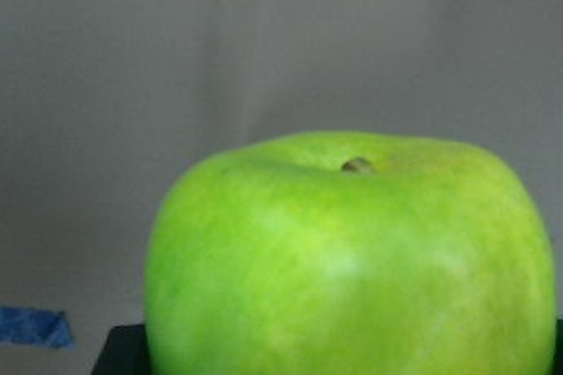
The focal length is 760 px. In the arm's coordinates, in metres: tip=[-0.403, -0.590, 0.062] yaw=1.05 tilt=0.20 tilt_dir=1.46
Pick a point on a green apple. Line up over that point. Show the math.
Green apple: pixel (350, 294)
Going straight down, the gripper lands at: (343, 349)
Error right in the image: about -0.006 m
Error up in the image: about 0.021 m
Image right, in the arm's axes = (cos(yaw), sin(yaw)) = (cos(1.05), sin(1.05)) = (0.498, 0.867)
Image up, in the arm's axes = (-sin(yaw), cos(yaw)) = (-0.867, 0.498)
Move = error right * image right + error up * image up = -0.006 * (0.498, 0.867) + 0.021 * (-0.867, 0.498) = (-0.021, 0.005) m
New position = tip + move = (-0.403, -0.590) + (-0.021, 0.005) = (-0.424, -0.585) m
Length of the move = sqrt((-0.021)^2 + 0.005^2) = 0.022 m
Already lined up (within 0.02 m)? 0.022 >= 0.02, so no
